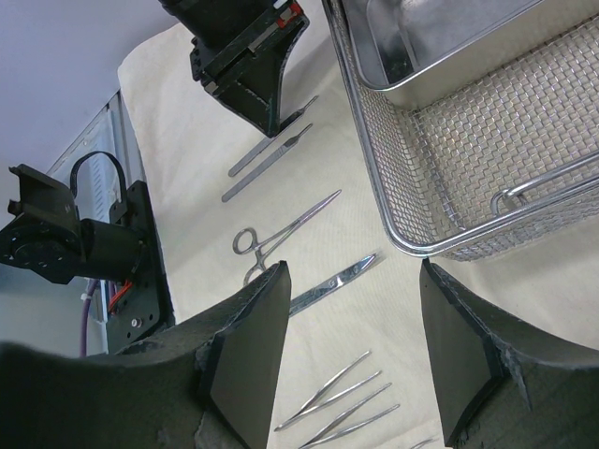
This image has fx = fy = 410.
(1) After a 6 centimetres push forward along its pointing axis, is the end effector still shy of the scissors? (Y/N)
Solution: Y
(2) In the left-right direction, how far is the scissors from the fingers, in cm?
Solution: Left: 6.2 centimetres
